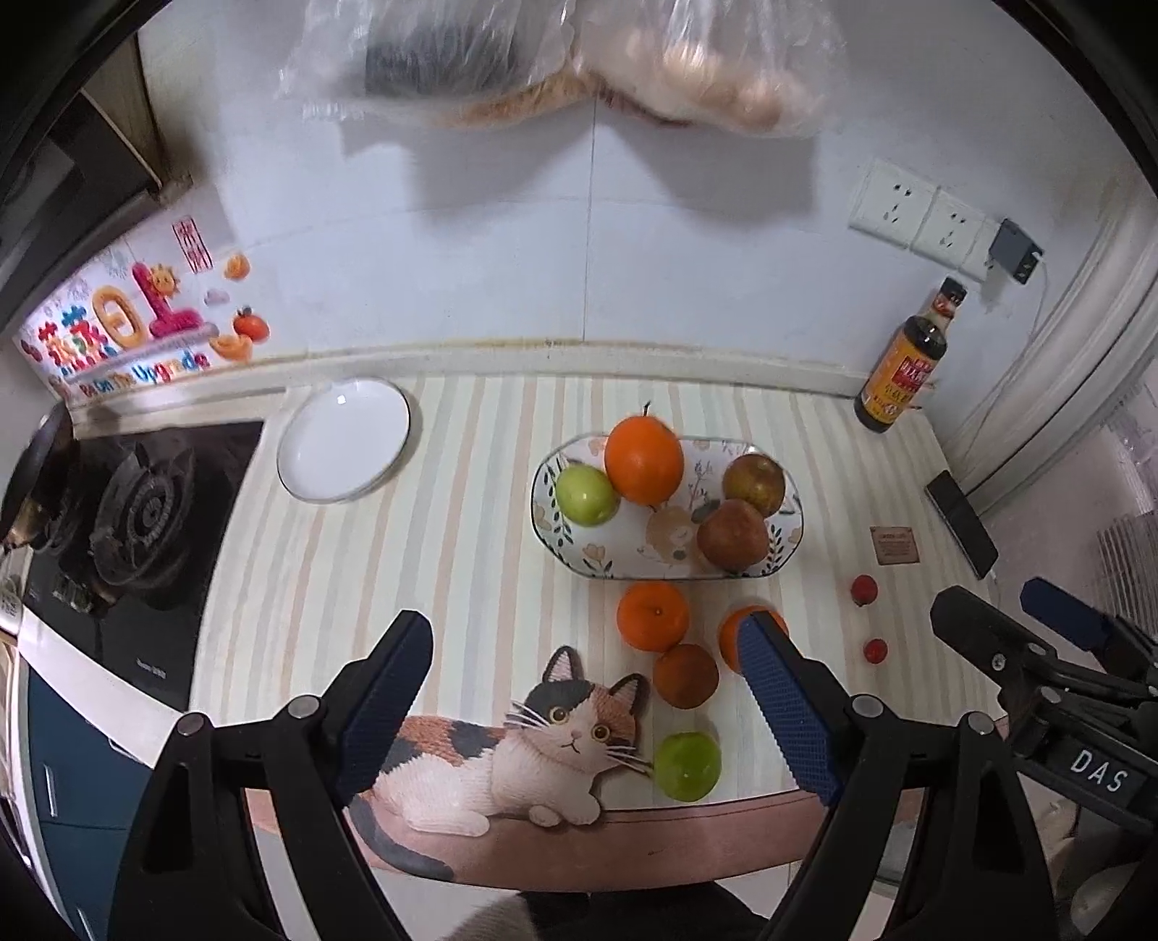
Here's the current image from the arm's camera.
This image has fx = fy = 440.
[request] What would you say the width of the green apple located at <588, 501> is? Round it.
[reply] I'd say 0.05 m.
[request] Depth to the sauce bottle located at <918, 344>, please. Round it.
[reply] The depth is 0.39 m.
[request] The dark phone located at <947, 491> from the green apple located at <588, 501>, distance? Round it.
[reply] Roughly 0.51 m.
